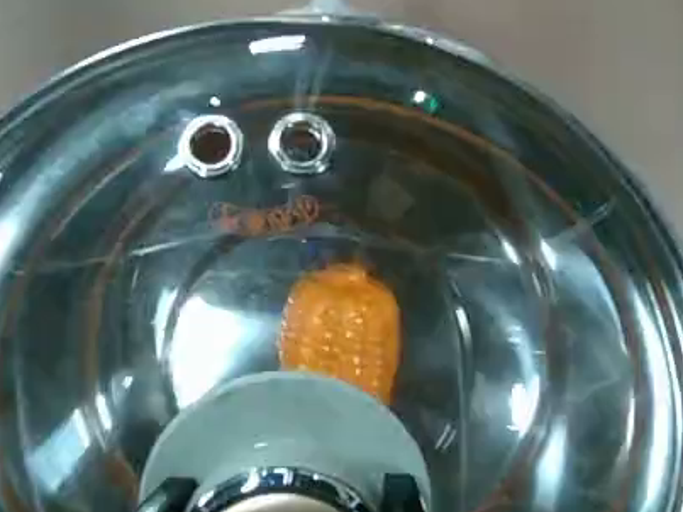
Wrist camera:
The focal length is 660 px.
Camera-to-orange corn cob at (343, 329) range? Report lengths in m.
0.246 metres
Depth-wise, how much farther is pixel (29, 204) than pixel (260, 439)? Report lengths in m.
0.042 metres
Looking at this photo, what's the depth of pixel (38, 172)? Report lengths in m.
0.187 metres
